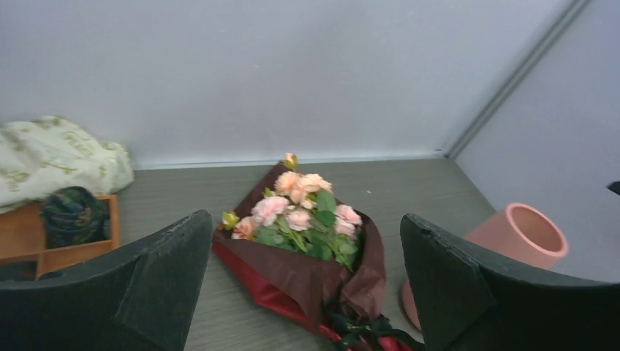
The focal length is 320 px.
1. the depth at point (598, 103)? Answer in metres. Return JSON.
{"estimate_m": 0.701}
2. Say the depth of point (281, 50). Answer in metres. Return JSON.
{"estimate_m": 0.570}
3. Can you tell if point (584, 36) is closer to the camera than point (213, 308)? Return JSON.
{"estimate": false}
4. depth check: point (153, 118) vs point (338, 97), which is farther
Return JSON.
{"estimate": "point (338, 97)"}
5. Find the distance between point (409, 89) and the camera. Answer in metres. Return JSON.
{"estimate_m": 0.759}
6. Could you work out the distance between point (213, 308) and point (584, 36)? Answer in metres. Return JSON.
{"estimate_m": 0.969}
